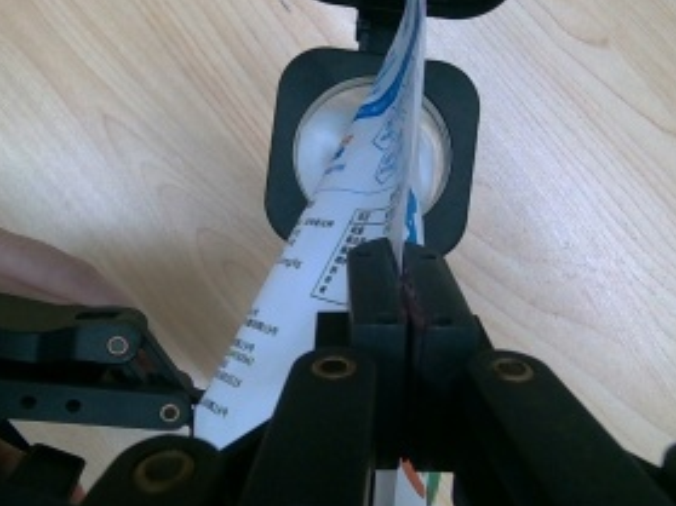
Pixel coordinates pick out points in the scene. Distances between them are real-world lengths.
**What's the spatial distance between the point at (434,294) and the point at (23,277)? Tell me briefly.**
Best guess: 5.2 inches.

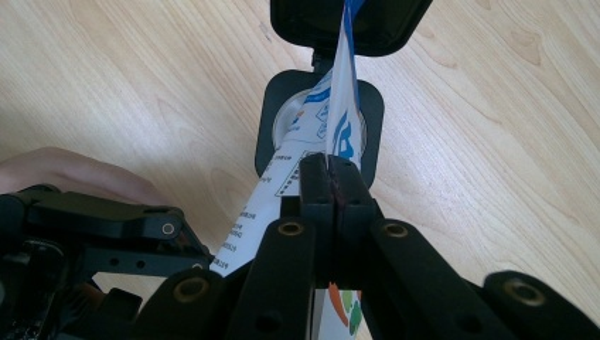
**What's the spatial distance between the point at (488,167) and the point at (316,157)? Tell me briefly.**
Best guess: 8.9 inches.

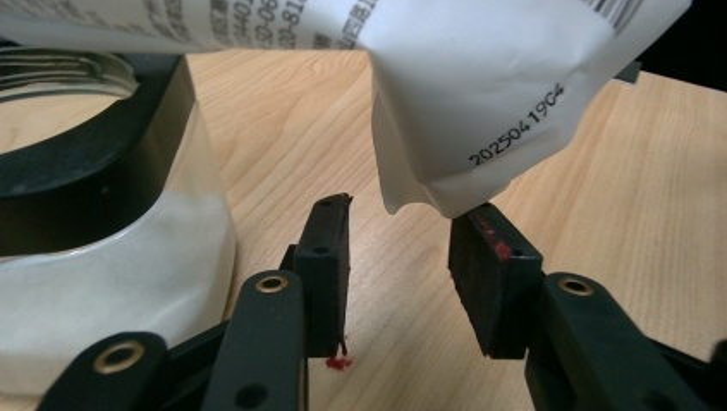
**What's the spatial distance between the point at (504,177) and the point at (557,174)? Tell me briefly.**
Best guess: 6.0 inches.

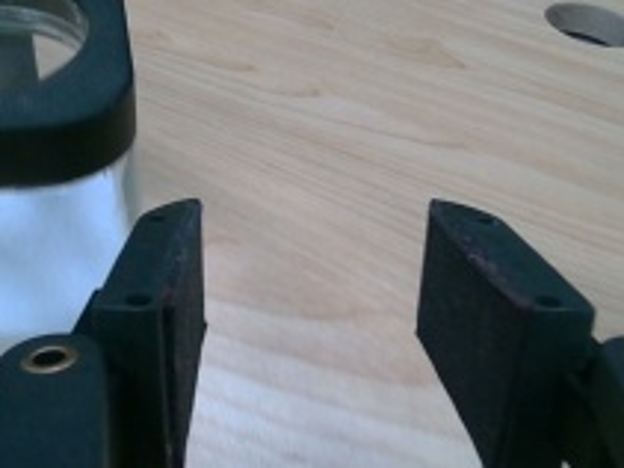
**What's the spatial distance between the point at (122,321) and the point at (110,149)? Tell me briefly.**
Best guess: 2.4 inches.

